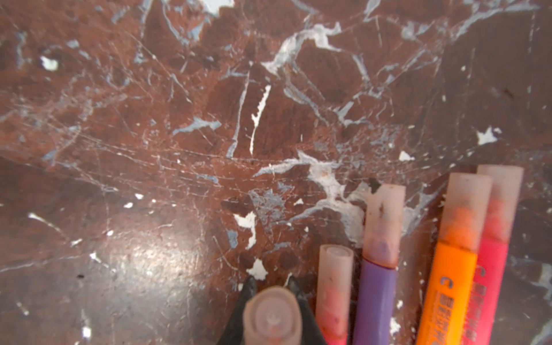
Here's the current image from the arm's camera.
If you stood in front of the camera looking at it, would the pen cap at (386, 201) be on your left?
Yes
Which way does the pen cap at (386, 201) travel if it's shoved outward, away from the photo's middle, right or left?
Right
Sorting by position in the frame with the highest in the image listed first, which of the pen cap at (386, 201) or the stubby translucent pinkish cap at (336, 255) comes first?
The pen cap
